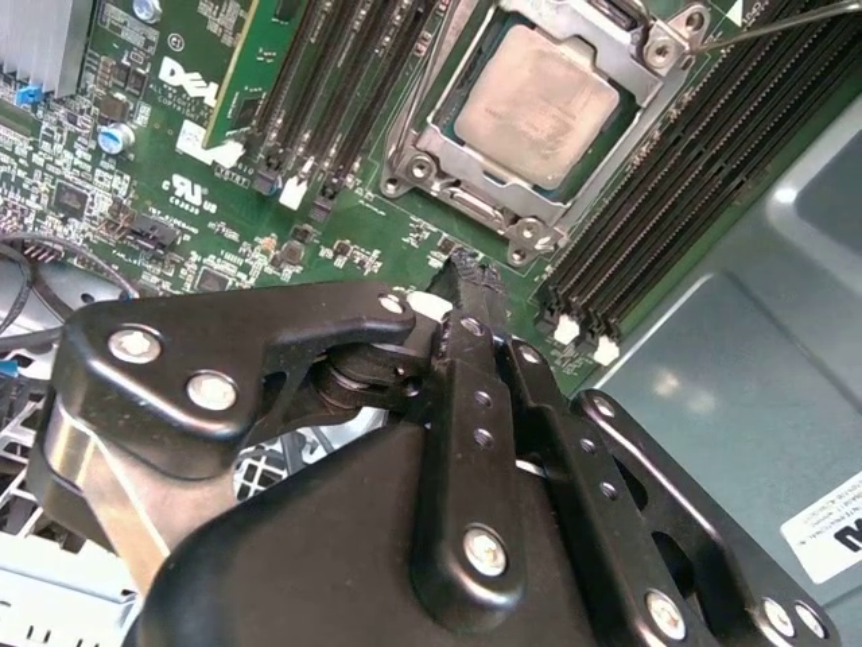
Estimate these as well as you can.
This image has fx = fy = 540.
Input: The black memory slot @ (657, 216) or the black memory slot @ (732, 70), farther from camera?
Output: black memory slot @ (657, 216)
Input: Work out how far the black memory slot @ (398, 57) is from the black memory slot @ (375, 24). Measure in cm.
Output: 1.1
